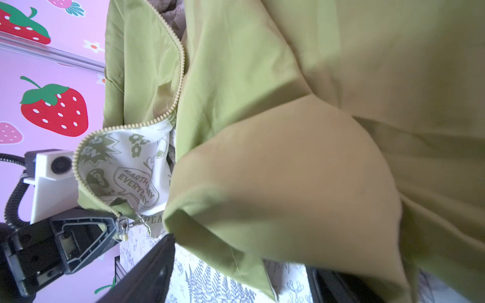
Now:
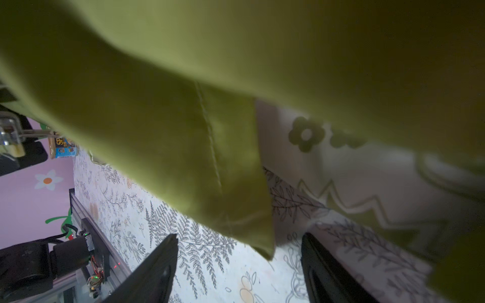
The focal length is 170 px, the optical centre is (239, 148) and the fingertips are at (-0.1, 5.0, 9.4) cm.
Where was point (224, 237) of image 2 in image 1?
[247, 290]
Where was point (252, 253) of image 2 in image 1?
[266, 298]
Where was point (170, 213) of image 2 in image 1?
[205, 273]
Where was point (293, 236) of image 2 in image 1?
[290, 284]
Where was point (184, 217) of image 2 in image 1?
[216, 276]
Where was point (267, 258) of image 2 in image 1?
[274, 299]
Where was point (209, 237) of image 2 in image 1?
[236, 291]
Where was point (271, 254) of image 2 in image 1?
[273, 295]
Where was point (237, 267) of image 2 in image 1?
out of view
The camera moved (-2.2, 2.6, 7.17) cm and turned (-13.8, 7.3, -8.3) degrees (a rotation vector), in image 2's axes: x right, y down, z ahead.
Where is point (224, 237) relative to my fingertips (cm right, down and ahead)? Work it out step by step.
In image 1: (247, 290)
Lens distortion: small
Corrected for the turn = (247, 290) rotated by (13.8, -7.3, 8.3) degrees = (211, 230)
Disparity in x = 211 − 224 = -13 px
Pixels from centre = 211 − 239 = -28 px
Depth = (focal length × move right − pixels from centre × move ahead) / disparity = (170 × (-2.2) − (-28) × 7.17) / (-13) = (-374 − (-200.76)) / (-13) = -173.24 / (-13) = 13.3 cm
Right of the camera ≈ -1.2 cm
Down from the camera ≈ 6.6 cm
From the fingertips = (right, down, depth) − fingertips = (-1.2, 6.6, 13.3) − (-0.1, 5.0, 9.4) = (-1.1, 1.6, 3.9) cm
Would the fingertips close on that exact spot? no
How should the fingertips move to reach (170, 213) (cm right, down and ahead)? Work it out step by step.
In image 1: (205, 273)
Lens distortion: small
Corrected for the turn = (205, 273) rotated by (13.8, -7.3, 8.3) degrees = (174, 215)
Disparity in x = 174 − 170 = 4 px, too small to triangulate
Depth ≈ 18.8 cm
Right of the camera ≈ -7.7 cm
Down from the camera ≈ 6.8 cm
From the fingertips = (right, down, depth) − fingertips = (-7.7, 6.8, 18.8) − (-0.1, 5.0, 9.4) = (-7.6, 1.8, 9.4) cm
Would the fingertips close on that exact spot? no
